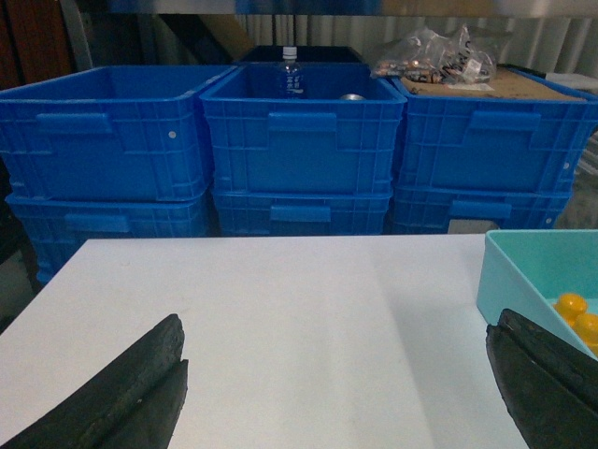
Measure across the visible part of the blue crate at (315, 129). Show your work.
Actual span ≈ 28.4 cm
Opposite edges: (210, 129), (395, 129)
Apparent span = 395 − 210 = 185 px
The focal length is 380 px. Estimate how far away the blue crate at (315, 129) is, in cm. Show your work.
Distance = focal length × actual span / apparent span = 380 × 28.4 / 185 = 58.3 cm
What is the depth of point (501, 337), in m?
0.094
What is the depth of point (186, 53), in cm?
133.3
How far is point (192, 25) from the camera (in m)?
1.248
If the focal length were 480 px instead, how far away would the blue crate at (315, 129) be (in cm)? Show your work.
Distance = focal length × actual span / apparent span = 480 × 28.4 / 185 = 73.7 cm
